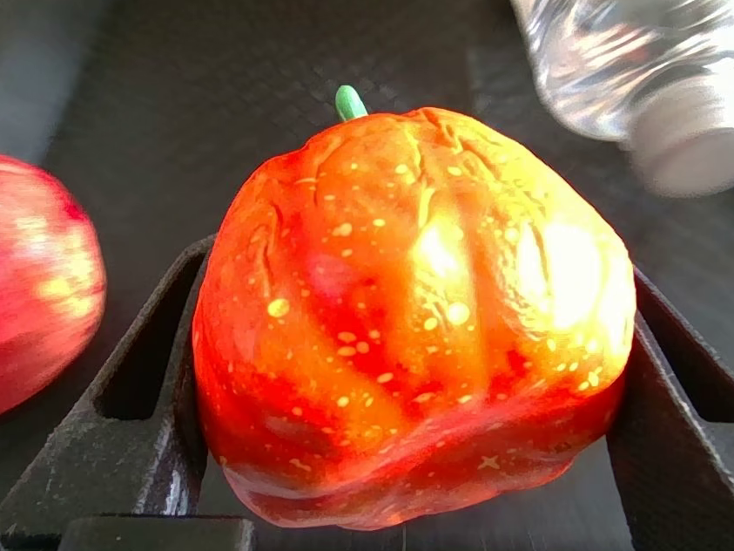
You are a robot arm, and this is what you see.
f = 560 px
Say the depth of point (52, 323). Measure in inches. Number only.
6.0
Pick the nearer of point (77, 296) and point (224, 187).
point (77, 296)
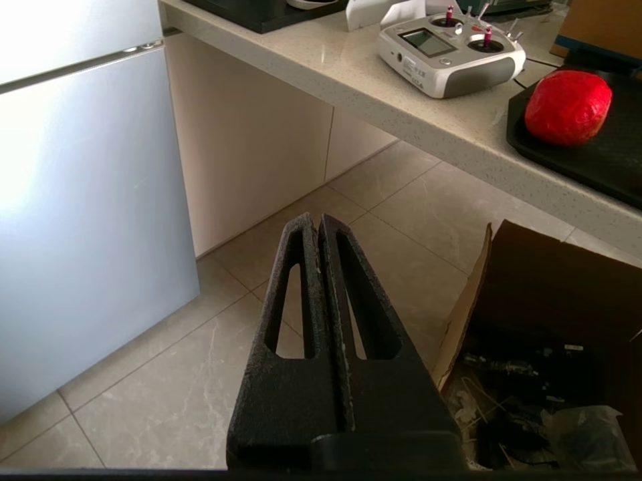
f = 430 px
Say the depth of point (64, 79). Measure in inches. Number only.
27.2
Pick the nearer of point (107, 131) and the black tray at (619, 157).
black tray at (619, 157)
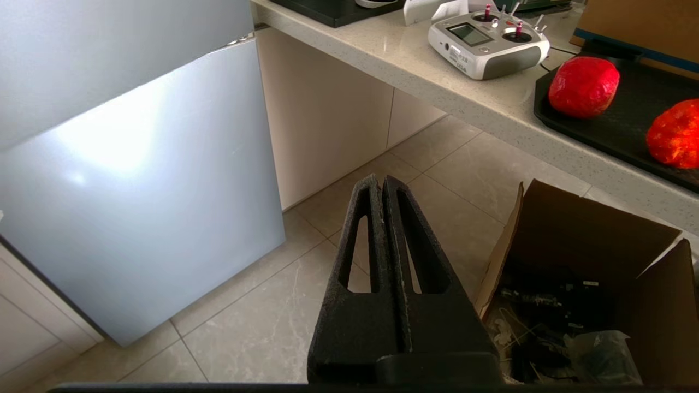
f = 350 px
Say the depth of point (300, 30). Measure in inches. Number only.
29.9
Pick the nearer of the black tray at (611, 137) and point (285, 344).
black tray at (611, 137)
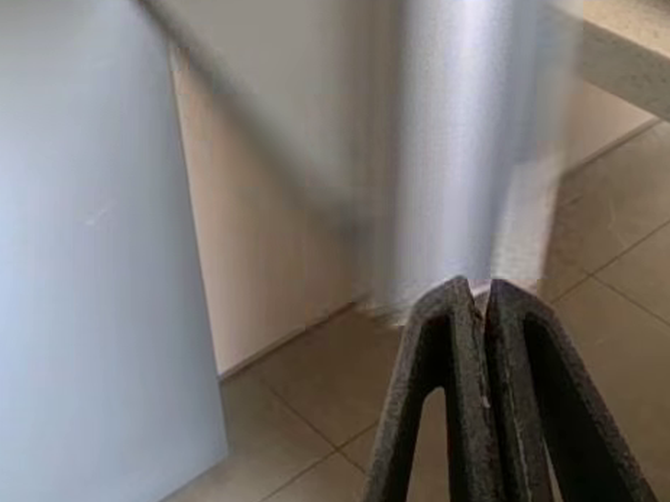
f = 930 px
Say the depth of point (293, 447). Measure in inches. Number only.
54.3
Pick the nearer of point (83, 242) and point (589, 243).
point (83, 242)
